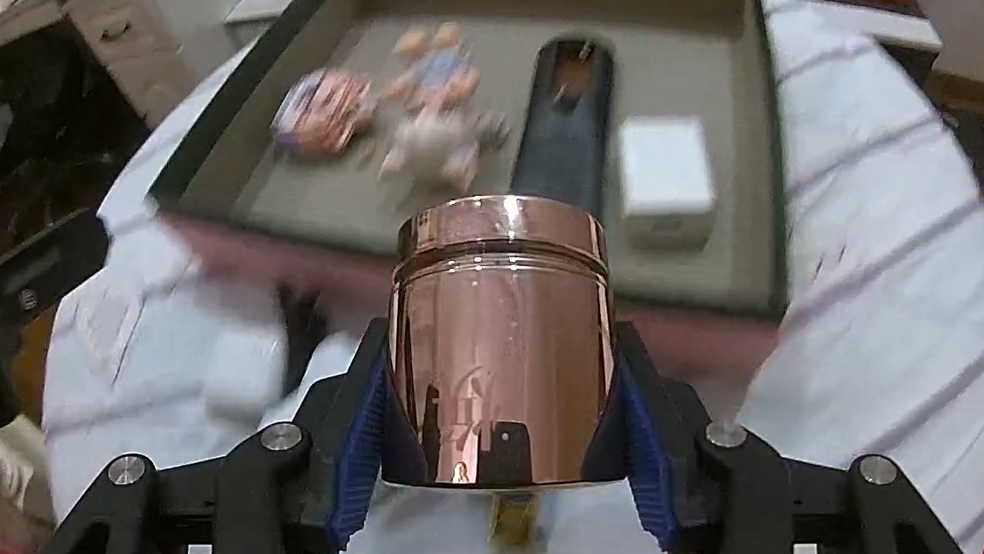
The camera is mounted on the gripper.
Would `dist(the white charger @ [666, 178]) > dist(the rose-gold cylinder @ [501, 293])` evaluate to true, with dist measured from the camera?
yes

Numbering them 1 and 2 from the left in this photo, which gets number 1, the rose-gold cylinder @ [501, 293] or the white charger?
the rose-gold cylinder

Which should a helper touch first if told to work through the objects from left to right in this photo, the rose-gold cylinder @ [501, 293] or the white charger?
the rose-gold cylinder

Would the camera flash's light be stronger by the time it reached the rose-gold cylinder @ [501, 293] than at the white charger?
yes

